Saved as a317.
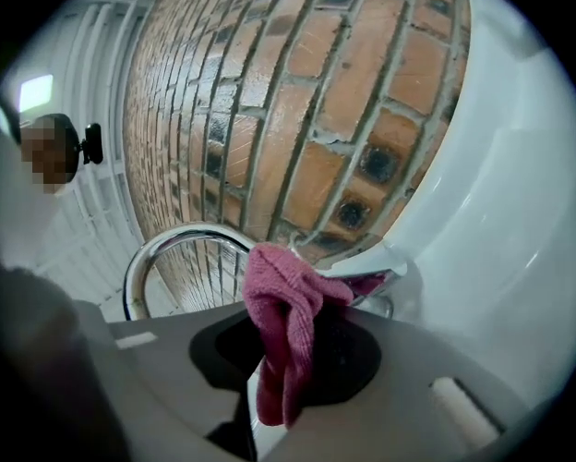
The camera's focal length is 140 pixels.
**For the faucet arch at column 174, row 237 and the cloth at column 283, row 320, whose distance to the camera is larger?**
My answer is the faucet arch.

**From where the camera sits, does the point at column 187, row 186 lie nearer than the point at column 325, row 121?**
No

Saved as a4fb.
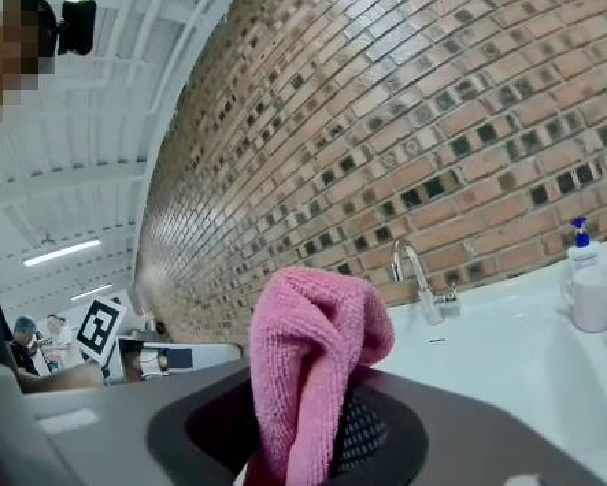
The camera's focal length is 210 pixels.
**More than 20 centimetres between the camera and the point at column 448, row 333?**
Yes

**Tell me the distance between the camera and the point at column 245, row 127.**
Maybe 84.9 centimetres.

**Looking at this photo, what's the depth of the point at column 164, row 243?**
It's about 188.9 centimetres away.

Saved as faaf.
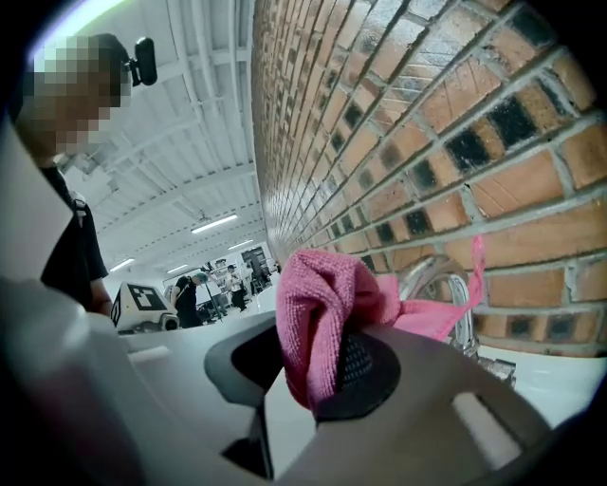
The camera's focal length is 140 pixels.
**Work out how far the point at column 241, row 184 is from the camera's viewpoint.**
Depth: 278.2 centimetres.

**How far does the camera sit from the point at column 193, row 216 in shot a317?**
It's roughly 33.1 centimetres from the lens.

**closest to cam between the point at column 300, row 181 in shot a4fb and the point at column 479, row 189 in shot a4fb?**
the point at column 479, row 189 in shot a4fb

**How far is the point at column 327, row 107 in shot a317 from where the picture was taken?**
Looks like 12.0 centimetres.

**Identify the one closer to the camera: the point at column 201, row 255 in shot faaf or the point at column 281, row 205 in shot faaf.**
Closer: the point at column 281, row 205 in shot faaf

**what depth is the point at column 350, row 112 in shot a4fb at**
I'd estimate 57.4 centimetres.

